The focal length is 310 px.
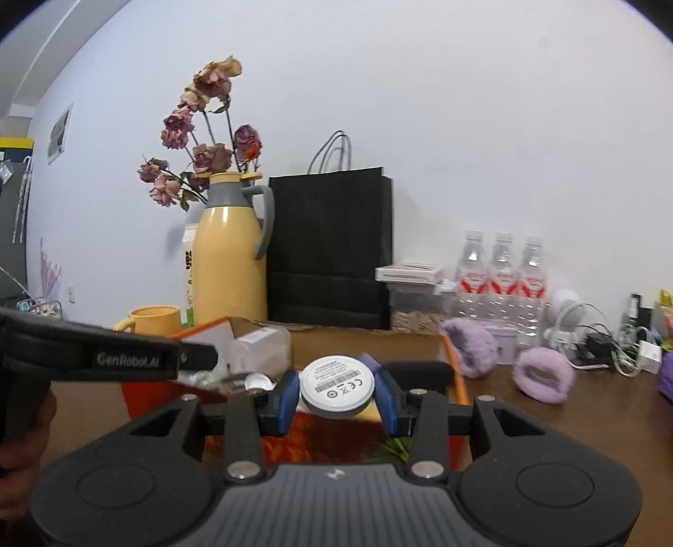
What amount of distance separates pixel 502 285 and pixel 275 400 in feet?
1.778

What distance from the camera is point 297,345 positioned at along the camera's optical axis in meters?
0.446

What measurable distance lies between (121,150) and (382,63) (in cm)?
102.2

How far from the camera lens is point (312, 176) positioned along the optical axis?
1.879ft

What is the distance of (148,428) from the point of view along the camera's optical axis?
71 millimetres

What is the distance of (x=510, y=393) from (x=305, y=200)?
49.0 centimetres

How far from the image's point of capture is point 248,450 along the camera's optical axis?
0.063 m

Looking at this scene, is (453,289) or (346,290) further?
(346,290)

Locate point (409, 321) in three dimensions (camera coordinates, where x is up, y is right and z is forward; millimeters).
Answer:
(-30, 122, 524)

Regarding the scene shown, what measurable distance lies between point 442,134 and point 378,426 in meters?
0.599

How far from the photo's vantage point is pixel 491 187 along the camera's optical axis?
0.548m

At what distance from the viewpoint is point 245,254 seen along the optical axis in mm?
500

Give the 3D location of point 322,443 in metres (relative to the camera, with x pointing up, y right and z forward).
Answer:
(-0.099, -0.010, 0.207)

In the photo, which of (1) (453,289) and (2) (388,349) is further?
(1) (453,289)

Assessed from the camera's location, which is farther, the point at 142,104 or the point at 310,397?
the point at 142,104

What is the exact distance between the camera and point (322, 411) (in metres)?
0.127

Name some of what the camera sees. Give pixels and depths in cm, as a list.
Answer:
- dark pouch [419,370]: 24.5 cm
- printed label [338,383]: 13.9 cm

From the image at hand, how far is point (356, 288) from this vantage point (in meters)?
0.562
